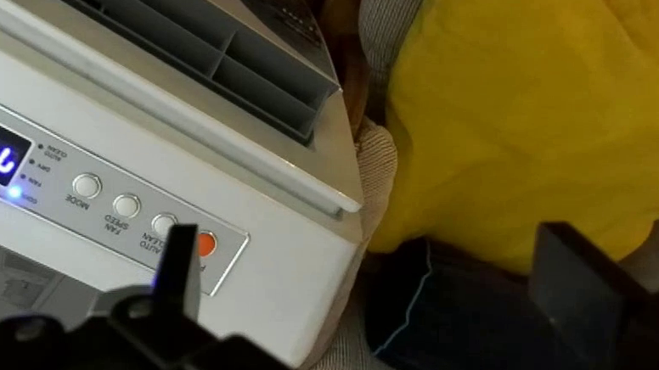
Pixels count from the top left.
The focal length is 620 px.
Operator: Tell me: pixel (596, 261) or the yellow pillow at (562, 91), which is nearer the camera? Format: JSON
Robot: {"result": "pixel (596, 261)"}
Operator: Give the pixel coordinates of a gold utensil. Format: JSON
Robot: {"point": null}
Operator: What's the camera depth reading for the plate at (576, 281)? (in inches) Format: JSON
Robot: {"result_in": null}
